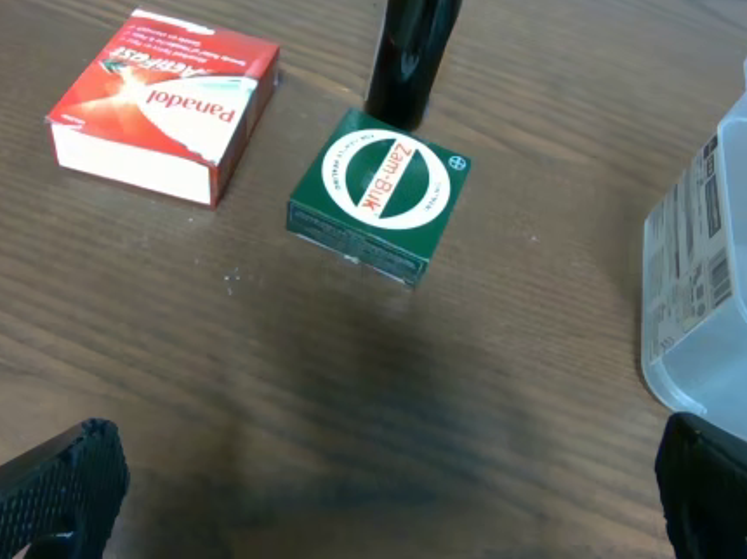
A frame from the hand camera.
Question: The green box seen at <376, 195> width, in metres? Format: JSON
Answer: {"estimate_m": 0.061}

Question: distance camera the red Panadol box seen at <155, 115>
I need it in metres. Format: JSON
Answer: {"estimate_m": 0.234}

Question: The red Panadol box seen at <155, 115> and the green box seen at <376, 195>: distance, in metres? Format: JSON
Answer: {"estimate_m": 0.097}

